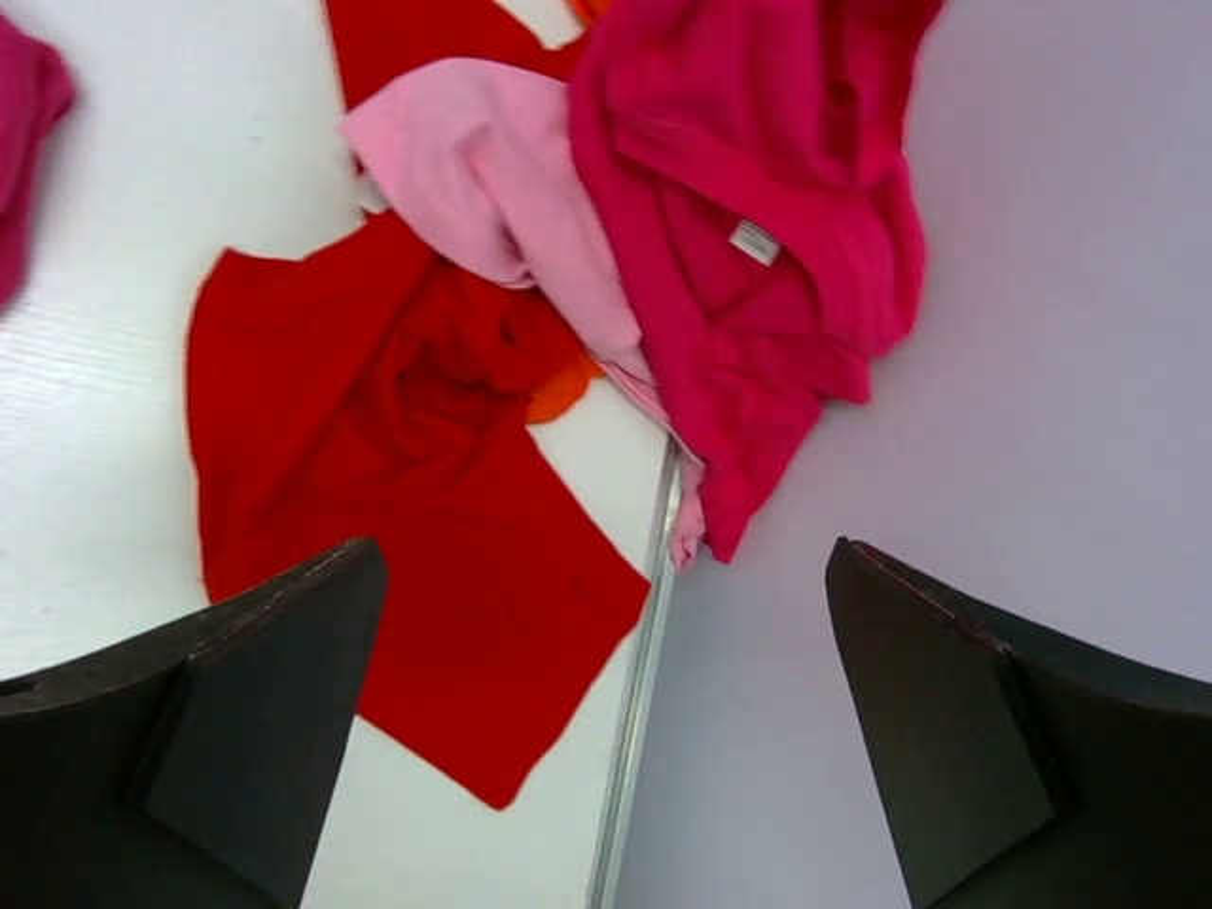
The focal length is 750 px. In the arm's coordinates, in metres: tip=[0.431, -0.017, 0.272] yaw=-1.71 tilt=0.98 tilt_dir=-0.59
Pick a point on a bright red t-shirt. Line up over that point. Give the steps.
Bright red t-shirt: pixel (379, 493)
Spot straight below the gripper: (323, 490)
Gap right in the picture ≈ 0.027 m
Gap up in the picture ≈ -0.002 m
Picture right, in the arm's axes = (cos(yaw), sin(yaw)) = (cos(-1.71), sin(-1.71)) = (-0.139, -0.990)
Picture up, in the arm's axes = (-sin(yaw), cos(yaw)) = (0.990, -0.139)
Move = gap right × picture right + gap up × picture up = 0.027 × (-0.139, -0.990) + (-0.002) × (0.990, -0.139) = (-0.006, -0.026) m
Goal = tip + move = (0.431, -0.017) + (-0.006, -0.026) = (0.425, -0.043) m
Length of the move = √((-0.006)² + (-0.026)²) = 0.027 m
Lined up before the move (within 0.02 m)? 0.027 ≥ 0.02, so no
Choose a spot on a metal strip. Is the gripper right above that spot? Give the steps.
Metal strip: pixel (641, 644)
Spot straight below the gripper: (323, 490)
Gap right in the picture ≈ 0.211 m
Gap up in the picture ≈ -0.114 m
Picture right, in the arm's axes = (cos(yaw), sin(yaw)) = (cos(-1.71), sin(-1.71)) = (-0.139, -0.990)
Picture up, in the arm's axes = (-sin(yaw), cos(yaw)) = (0.990, -0.139)
Move = gap right × picture right + gap up × picture up = 0.211 × (-0.139, -0.990) + (-0.114) × (0.990, -0.139) = (-0.142, -0.193) m
Goal = tip + move = (0.431, -0.017) + (-0.142, -0.193) = (0.289, -0.210) m
Length of the move = √((-0.142)² + (-0.193)²) = 0.240 m
Lined up (within 0.02 m)? 0.240 ≥ 0.02, so no
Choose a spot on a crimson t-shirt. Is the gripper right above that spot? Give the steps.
Crimson t-shirt: pixel (758, 228)
Spot straight below the gripper: (323, 490)
Gap right in the picture ≈ 0.212 m
Gap up in the picture ≈ 0.139 m
Picture right, in the arm's axes = (cos(yaw), sin(yaw)) = (cos(-1.71), sin(-1.71)) = (-0.139, -0.990)
Picture up, in the arm's axes = (-sin(yaw), cos(yaw)) = (0.990, -0.139)
Move = gap right × picture right + gap up × picture up = 0.212 × (-0.139, -0.990) + 0.139 × (0.990, -0.139) = (0.108, -0.229) m
Goal = tip + move = (0.431, -0.017) + (0.108, -0.229) = (0.539, -0.246) m
Length of the move = √(0.108² + (-0.229)²) = 0.253 m
Lined up (within 0.02 m)? 0.253 ≥ 0.02, so no
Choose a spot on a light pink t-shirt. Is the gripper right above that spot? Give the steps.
Light pink t-shirt: pixel (483, 171)
Spot straight below the gripper: (323, 490)
Gap right in the picture ≈ 0.062 m
Gap up in the picture ≈ 0.150 m
Picture right, in the arm's axes = (cos(yaw), sin(yaw)) = (cos(-1.71), sin(-1.71)) = (-0.139, -0.990)
Picture up, in the arm's axes = (-sin(yaw), cos(yaw)) = (0.990, -0.139)
Move = gap right × picture right + gap up × picture up = 0.062 × (-0.139, -0.990) + 0.150 × (0.990, -0.139) = (0.140, -0.082) m
Goal = tip + move = (0.431, -0.017) + (0.140, -0.082) = (0.571, -0.099) m
Length of the move = √(0.140² + (-0.082)²) = 0.162 m
Lined up (within 0.02 m)? 0.162 ≥ 0.02, so no
